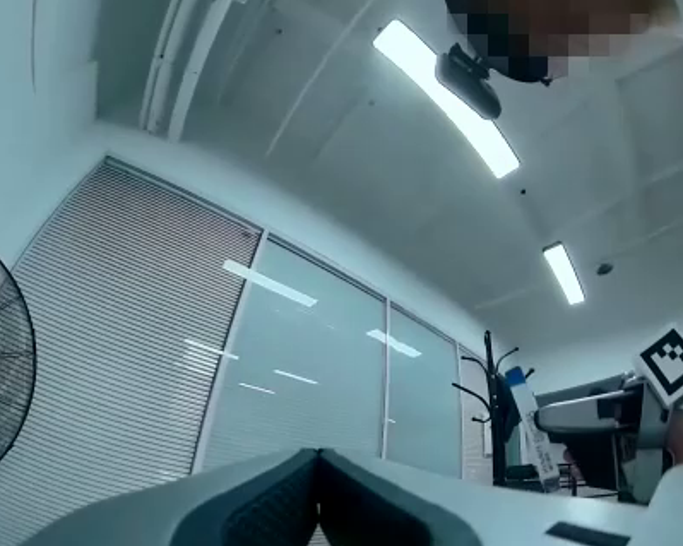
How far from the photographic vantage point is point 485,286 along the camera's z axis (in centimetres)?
341.8

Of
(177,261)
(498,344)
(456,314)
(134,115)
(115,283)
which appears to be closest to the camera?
(115,283)

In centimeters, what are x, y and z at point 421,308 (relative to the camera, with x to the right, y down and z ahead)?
(75.3, 32.0, 237.2)

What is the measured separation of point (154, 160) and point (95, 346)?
1.161 meters

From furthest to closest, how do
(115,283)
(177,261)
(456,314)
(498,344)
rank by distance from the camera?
(498,344)
(456,314)
(177,261)
(115,283)

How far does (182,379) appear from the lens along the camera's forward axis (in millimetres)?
907

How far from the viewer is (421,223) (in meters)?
2.821

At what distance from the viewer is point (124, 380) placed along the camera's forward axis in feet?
2.471

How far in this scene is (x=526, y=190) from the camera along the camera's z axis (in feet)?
8.265

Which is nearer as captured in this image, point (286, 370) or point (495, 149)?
point (286, 370)

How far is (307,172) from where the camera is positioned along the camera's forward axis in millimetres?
2200

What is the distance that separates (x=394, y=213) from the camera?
2.736m

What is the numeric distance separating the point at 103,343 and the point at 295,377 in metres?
0.921

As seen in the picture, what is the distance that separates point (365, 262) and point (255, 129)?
144.7 cm

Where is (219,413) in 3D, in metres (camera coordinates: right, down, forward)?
(-0.523, 0.598, 0.927)

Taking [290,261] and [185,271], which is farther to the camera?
[290,261]

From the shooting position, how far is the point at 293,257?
1655mm

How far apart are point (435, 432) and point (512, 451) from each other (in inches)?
72.48

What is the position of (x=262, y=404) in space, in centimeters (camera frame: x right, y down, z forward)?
(-36.5, 61.5, 106.7)

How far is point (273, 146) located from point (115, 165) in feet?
3.460

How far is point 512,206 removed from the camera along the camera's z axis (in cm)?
264.0

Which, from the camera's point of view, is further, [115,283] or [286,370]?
[286,370]

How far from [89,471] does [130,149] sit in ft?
5.597
